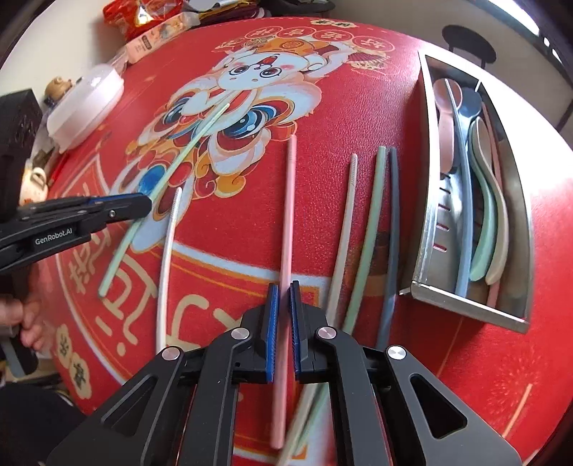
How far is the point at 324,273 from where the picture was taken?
0.13 m

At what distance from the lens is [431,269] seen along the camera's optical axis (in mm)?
118

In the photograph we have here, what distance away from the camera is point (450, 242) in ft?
0.40

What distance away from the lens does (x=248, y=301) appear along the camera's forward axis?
13.2 cm

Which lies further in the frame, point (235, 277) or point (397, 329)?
point (235, 277)

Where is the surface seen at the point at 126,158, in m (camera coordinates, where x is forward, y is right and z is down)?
(0.210, -0.191, -0.098)

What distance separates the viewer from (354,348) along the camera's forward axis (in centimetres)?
6.8

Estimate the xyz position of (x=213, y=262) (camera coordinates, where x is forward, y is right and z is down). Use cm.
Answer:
(14.4, -4.7, 1.7)

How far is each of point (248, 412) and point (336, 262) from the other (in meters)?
0.11

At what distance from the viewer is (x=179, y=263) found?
0.15 meters

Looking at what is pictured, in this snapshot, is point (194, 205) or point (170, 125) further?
point (170, 125)

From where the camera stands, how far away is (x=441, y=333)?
10.4 cm

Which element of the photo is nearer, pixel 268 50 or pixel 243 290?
pixel 243 290

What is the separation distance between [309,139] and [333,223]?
0.253ft

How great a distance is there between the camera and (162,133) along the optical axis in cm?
21.0

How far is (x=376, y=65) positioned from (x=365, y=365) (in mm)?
319

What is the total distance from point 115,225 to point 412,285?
0.24m
